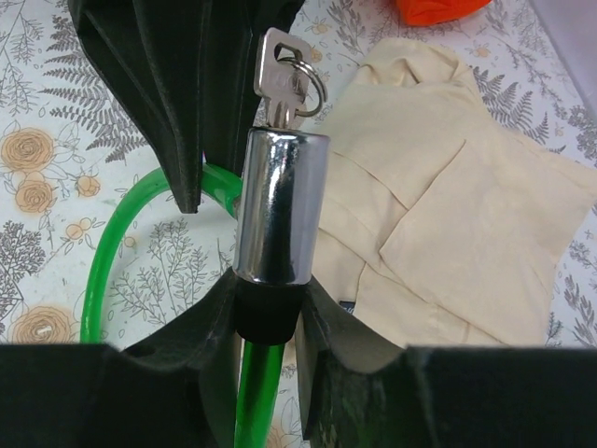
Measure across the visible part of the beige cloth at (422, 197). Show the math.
Real size ≈ 23.6 cm
Edge pixels: (320, 130), (552, 282)
Size in pixels = sqrt((552 - 320)^2 + (282 - 130)^2) = 277 px
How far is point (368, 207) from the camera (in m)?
0.295
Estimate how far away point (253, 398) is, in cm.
11.9
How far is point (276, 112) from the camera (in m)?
0.103
